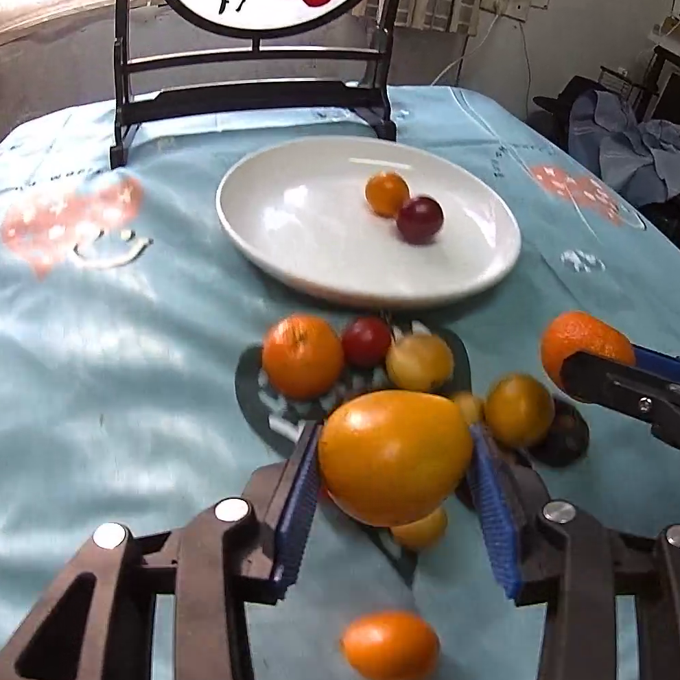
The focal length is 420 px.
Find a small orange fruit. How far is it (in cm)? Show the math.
Pixel: (386, 193)
Opposite edges: (371, 211), (400, 175)
Size in pixels = √((400 − 371)² + (211 − 175)²) = 46 px
Physical size ≈ 4.1 cm
Depth = focal length × physical size ÷ size in pixels = 420 × 4.1 ÷ 46 = 37.4 cm
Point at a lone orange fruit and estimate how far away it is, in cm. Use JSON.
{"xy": [390, 647], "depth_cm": 12.7}
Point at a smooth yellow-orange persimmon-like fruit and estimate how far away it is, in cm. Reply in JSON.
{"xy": [394, 453], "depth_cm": 9.7}
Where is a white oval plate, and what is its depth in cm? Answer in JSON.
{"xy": [284, 230], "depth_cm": 33.1}
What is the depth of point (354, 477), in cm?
9.7
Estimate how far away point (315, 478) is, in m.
0.10
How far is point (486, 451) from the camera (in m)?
0.10
